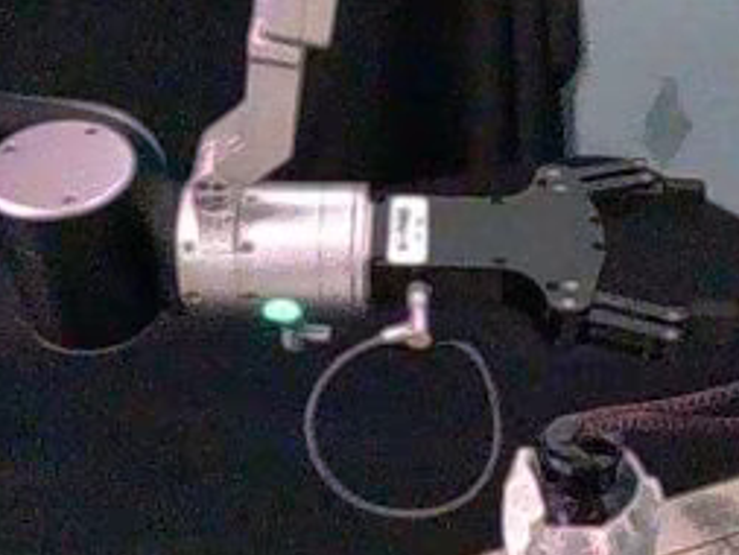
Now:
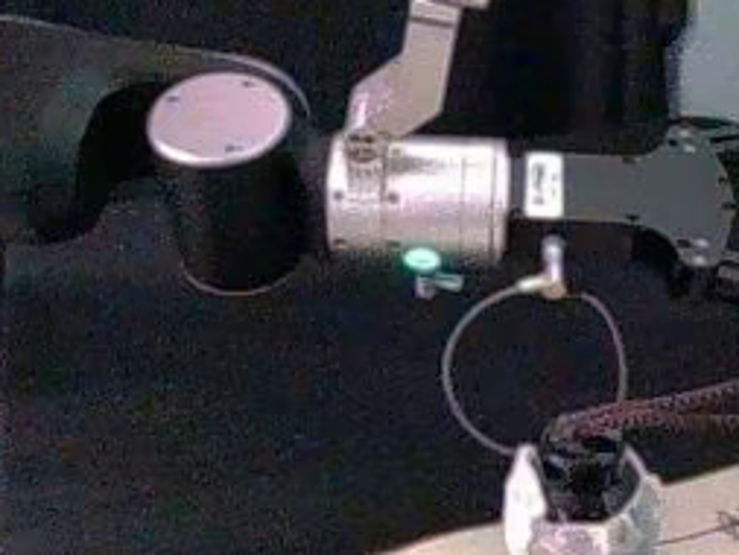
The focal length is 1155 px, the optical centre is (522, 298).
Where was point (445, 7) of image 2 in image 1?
[285, 46]
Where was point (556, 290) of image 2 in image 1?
[420, 339]
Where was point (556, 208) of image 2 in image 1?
[420, 254]
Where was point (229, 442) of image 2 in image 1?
[90, 509]
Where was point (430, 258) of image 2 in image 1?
[291, 310]
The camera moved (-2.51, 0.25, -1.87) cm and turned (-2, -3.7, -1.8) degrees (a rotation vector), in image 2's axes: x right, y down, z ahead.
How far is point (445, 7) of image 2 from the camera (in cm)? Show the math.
In image 1: (285, 46)
Lens distortion: small
With the camera's turn undone = (285, 46) rotated by (2, 3.7, 1.8) degrees = (369, 0)
Disparity in x = 369 - 445 = -76 px
Pixels from centre = 369 - 522 = -153 px
Depth = (focal length * move right - pixels from centre * move ahead) / disparity = (1155 * (-2.51) - (-153) * (-1.87)) / (-76) = (-2899.05 - 286.11) / (-76) = -3185.16 / (-76) = 41.9 cm
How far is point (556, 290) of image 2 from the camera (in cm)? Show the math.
In image 1: (420, 339)
Lens distortion: small
With the camera's turn undone = (420, 339) rotated by (2, 3.7, 1.8) degrees = (494, 297)
Disparity in x = 494 - 556 = -62 px
Pixels from centre = 494 - 522 = -28 px
Depth = (focal length * move right - pixels from centre * move ahead) / disparity = (1155 * (-2.51) - (-28) * (-1.87)) / (-62) = (-2899.05 - 52.36) / (-62) = -2951.41 / (-62) = 47.6 cm
